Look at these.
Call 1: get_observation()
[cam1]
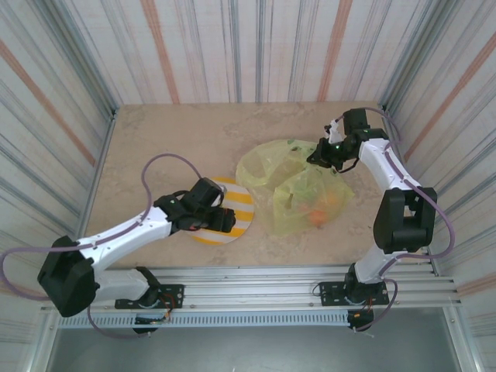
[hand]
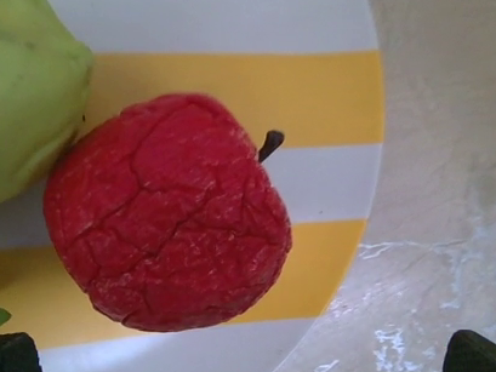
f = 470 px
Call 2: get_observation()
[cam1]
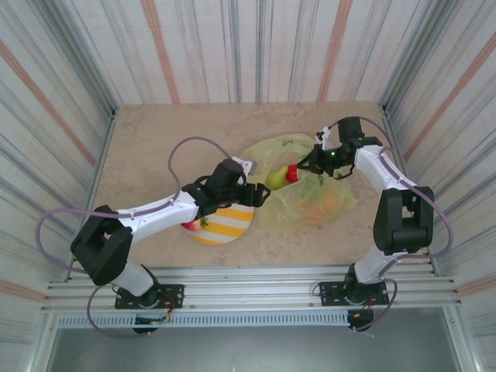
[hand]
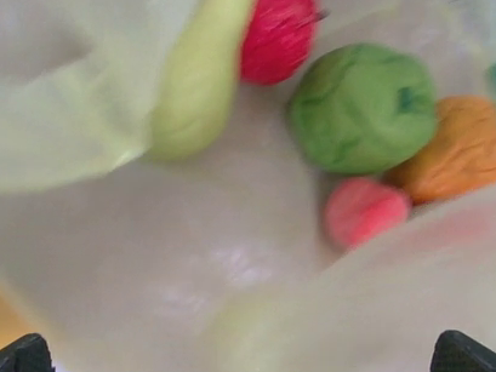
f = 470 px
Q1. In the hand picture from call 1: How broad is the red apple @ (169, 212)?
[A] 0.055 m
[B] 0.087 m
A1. [A] 0.055 m

